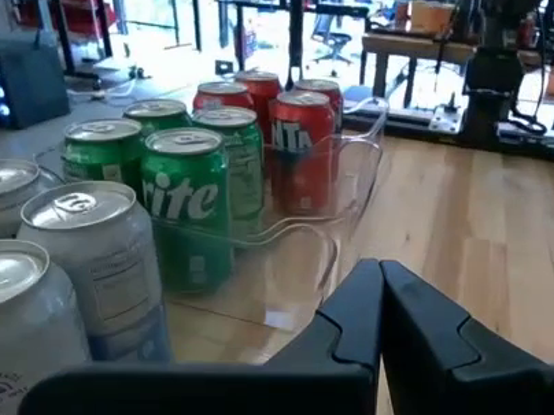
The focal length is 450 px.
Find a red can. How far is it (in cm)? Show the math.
Location: (302, 130)
Endpoints: (303, 91), (303, 212)
Apparent size = 212 - 91 = 121 px
Real size: about 12.8 cm
Depth = focal length * real size / apparent size = 450 * 12.8 / 121 = 47.6 cm
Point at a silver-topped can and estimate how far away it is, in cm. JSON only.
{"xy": [85, 219], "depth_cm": 22.2}
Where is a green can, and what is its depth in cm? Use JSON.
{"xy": [187, 274], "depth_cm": 34.5}
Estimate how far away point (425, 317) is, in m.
0.074
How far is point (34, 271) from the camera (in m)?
0.180
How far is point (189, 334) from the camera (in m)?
0.312
